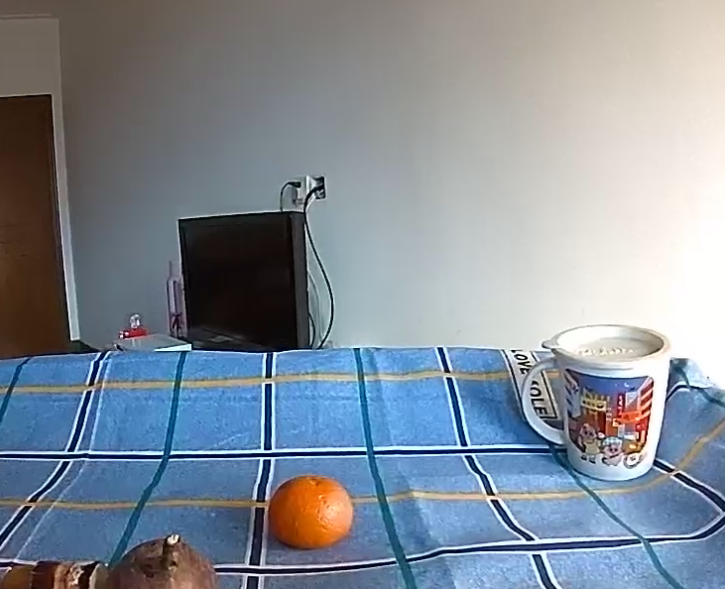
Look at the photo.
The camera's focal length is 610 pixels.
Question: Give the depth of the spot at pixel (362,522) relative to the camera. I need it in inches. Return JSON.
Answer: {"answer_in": 13.6}

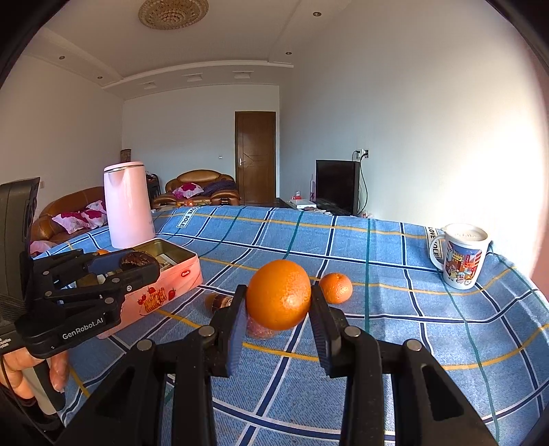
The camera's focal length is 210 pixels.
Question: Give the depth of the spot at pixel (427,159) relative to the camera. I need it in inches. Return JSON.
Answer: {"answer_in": 38.2}

